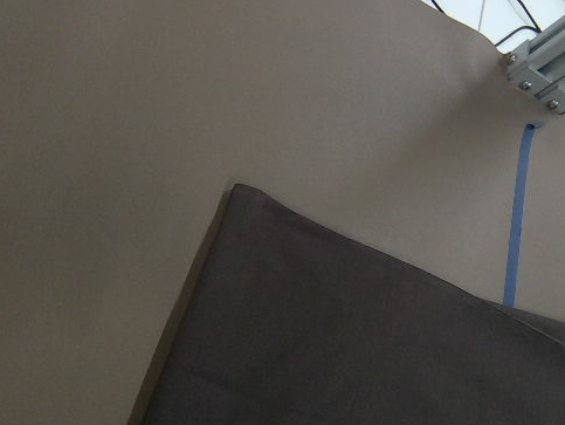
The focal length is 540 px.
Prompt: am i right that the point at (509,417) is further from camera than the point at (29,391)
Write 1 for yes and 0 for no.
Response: 1

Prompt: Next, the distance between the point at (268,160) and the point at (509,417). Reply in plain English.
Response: The distance is about 0.222 m.

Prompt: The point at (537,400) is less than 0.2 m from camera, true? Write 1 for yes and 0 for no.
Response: 0

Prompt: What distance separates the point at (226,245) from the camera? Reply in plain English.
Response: I'd say 0.302 m.

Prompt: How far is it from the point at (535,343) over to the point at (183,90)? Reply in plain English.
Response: About 0.289 m.

